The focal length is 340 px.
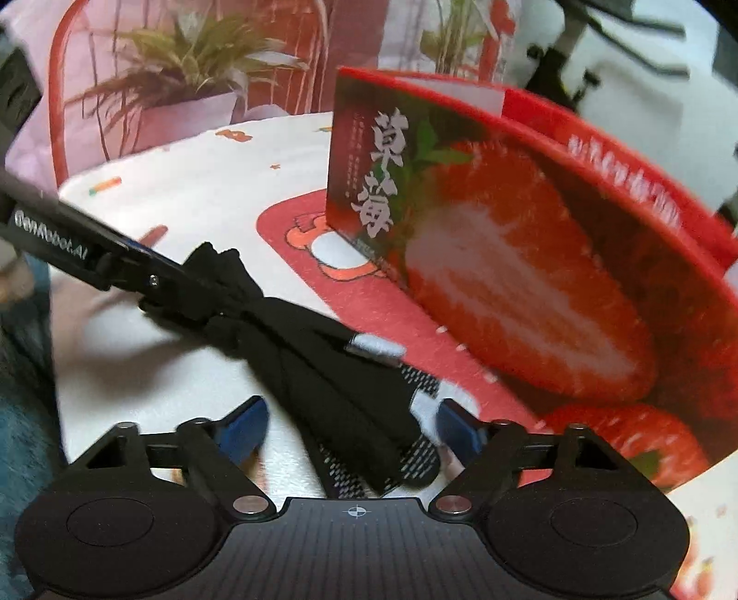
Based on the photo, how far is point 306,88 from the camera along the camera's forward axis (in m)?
0.453

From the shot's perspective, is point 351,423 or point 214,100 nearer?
point 351,423

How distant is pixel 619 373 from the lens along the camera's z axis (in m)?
0.117

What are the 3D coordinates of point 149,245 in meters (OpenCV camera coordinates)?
(-0.164, -0.062, 0.236)

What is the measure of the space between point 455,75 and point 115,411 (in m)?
0.784

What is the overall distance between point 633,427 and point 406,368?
0.120 metres

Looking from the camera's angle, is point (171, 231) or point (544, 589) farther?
point (171, 231)

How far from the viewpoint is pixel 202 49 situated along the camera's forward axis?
30.9 cm

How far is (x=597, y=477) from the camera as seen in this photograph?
0.054m

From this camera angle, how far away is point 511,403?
0.176 meters

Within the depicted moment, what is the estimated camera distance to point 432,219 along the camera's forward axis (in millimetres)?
176

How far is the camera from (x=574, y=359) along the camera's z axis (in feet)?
0.444

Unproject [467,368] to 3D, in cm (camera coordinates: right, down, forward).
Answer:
(6.6, 2.7, 19.0)

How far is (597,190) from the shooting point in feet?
0.320

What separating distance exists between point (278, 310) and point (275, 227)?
0.120 metres

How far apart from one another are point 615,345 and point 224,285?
195mm

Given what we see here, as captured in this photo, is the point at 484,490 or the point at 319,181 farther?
the point at 319,181
